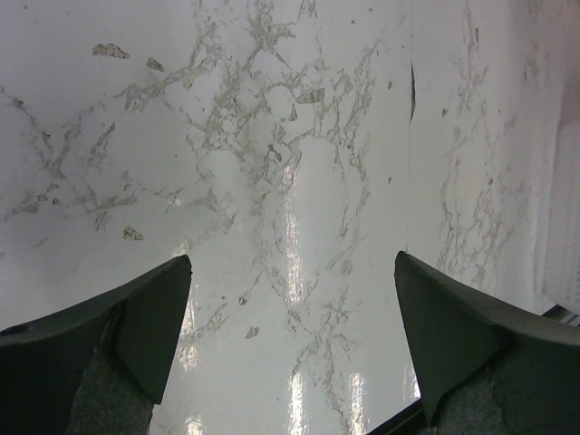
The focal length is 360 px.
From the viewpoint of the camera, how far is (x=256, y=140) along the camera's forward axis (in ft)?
0.744

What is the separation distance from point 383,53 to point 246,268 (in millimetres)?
204

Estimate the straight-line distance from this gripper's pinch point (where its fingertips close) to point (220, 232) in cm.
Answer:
8.3

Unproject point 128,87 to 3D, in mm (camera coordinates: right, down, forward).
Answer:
(-85, -67, 179)

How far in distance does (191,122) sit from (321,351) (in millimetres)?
196

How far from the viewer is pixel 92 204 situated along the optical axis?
17.5 cm

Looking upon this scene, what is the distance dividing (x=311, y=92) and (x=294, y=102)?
0.017 metres

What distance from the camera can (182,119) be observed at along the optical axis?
0.647 feet

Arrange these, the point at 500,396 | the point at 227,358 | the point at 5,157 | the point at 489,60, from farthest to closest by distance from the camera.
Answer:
the point at 489,60, the point at 227,358, the point at 5,157, the point at 500,396

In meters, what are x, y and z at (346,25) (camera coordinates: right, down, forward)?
(0.038, -0.143, 0.260)

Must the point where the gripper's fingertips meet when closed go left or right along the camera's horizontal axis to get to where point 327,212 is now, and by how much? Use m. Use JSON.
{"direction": "right", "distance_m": 0.026}

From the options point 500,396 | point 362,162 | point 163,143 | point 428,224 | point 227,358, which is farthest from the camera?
point 428,224

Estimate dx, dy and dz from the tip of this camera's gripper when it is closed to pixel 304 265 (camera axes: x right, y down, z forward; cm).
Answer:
(0.9, 1.6, 11.3)

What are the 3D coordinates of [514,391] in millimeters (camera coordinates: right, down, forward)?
(43, 34, 68)

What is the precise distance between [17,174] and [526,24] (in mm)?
539

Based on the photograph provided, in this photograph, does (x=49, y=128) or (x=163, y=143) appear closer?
(x=49, y=128)

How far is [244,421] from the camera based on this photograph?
9.64 inches

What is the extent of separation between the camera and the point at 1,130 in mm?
152

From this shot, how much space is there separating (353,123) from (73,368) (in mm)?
247

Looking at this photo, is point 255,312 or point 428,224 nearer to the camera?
point 255,312

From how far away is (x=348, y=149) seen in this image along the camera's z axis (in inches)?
10.82

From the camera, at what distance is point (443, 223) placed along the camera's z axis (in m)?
0.368

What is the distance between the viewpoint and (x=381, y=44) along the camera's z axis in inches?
11.22

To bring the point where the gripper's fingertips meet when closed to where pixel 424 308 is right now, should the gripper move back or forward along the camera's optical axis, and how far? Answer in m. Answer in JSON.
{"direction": "back", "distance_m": 0.033}

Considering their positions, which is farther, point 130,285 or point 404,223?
point 404,223

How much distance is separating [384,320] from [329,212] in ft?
0.416

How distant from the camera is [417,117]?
323 mm
